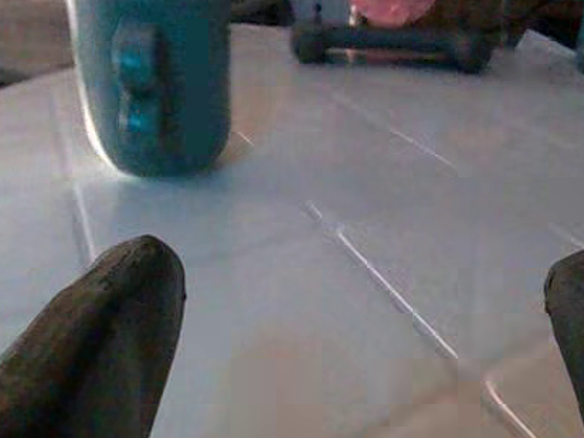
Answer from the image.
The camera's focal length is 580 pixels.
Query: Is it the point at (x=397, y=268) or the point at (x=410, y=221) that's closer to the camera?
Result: The point at (x=397, y=268).
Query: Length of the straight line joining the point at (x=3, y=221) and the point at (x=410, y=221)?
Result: 171 millimetres.
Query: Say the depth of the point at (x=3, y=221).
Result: 244 millimetres.
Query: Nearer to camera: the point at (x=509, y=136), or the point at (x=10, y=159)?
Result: The point at (x=10, y=159).
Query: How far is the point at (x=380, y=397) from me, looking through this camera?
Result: 154 millimetres.
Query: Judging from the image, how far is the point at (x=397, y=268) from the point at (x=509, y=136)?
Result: 187 millimetres.
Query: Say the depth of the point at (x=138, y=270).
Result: 87 millimetres.
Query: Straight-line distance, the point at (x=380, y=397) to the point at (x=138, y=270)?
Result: 92 millimetres.
